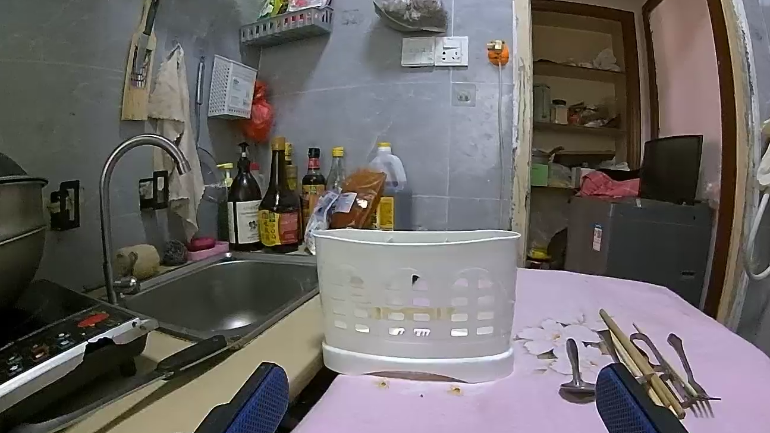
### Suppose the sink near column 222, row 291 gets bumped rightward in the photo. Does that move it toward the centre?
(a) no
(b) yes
b

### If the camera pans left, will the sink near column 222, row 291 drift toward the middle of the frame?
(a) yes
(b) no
a

